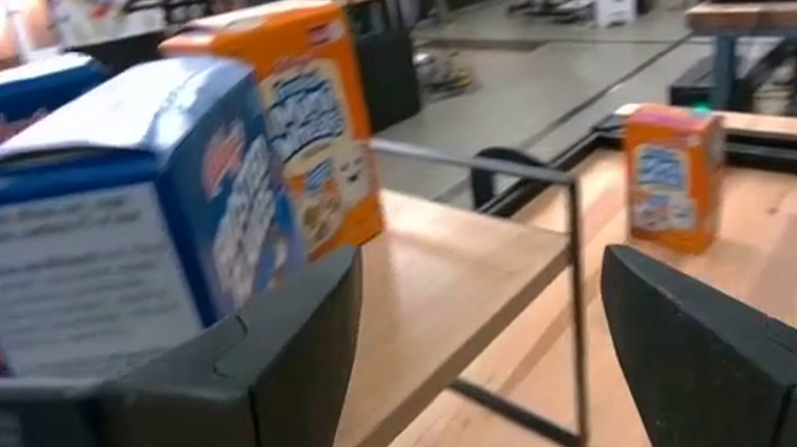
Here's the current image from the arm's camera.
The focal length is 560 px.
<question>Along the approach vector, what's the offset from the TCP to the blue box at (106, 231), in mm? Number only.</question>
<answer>32</answer>
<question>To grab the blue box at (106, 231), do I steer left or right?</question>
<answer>left</answer>
